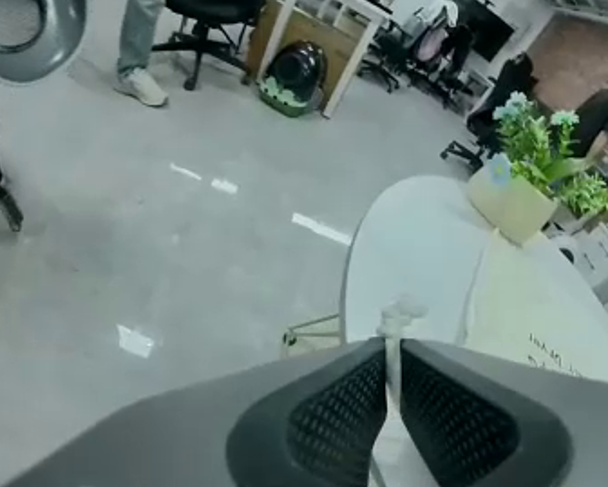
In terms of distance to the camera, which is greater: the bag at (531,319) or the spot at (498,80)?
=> the spot at (498,80)
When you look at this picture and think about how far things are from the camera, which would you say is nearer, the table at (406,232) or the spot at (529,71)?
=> the table at (406,232)
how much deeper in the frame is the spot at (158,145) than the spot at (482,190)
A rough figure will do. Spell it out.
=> seventy-six centimetres
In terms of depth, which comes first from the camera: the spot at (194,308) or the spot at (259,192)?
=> the spot at (194,308)
